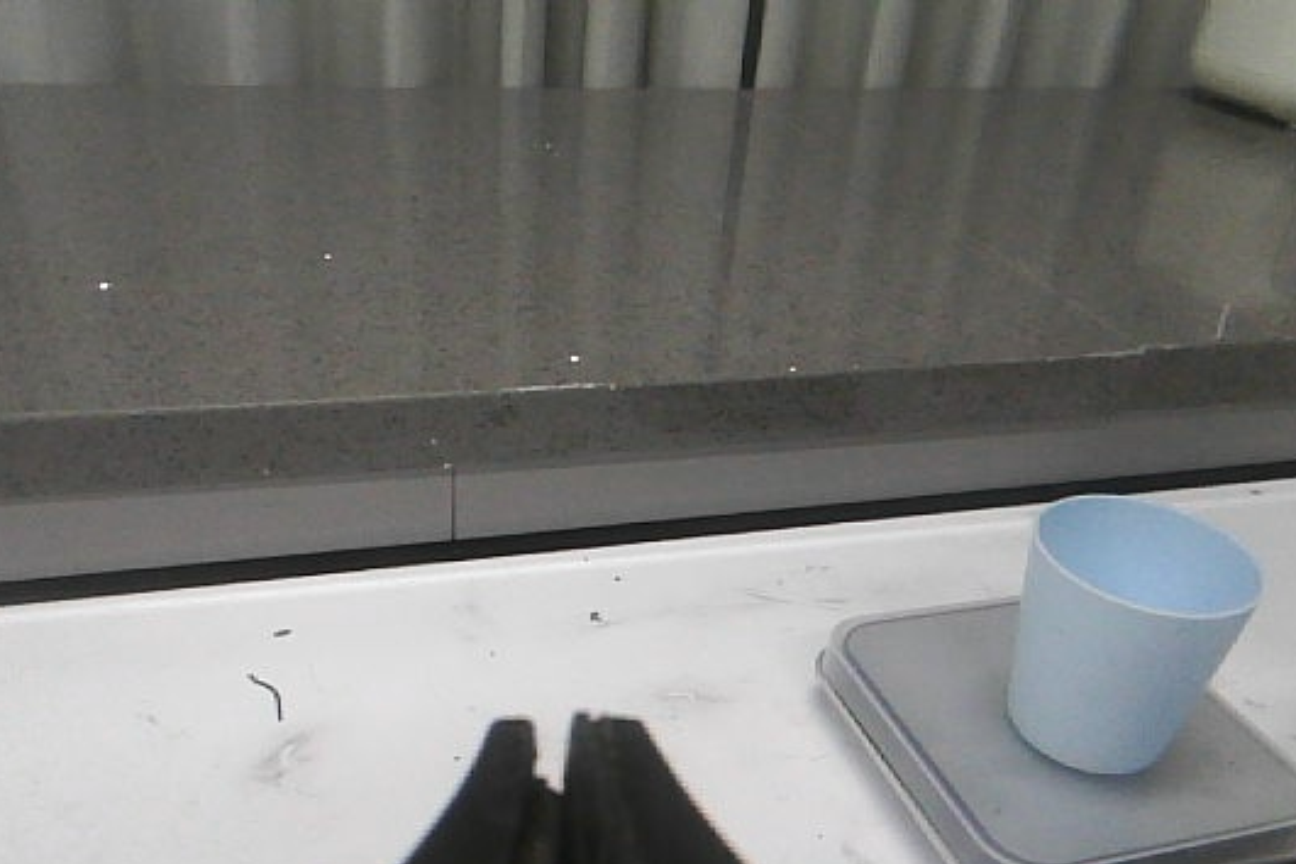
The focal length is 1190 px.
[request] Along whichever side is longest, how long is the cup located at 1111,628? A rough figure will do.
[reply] ~10 centimeters
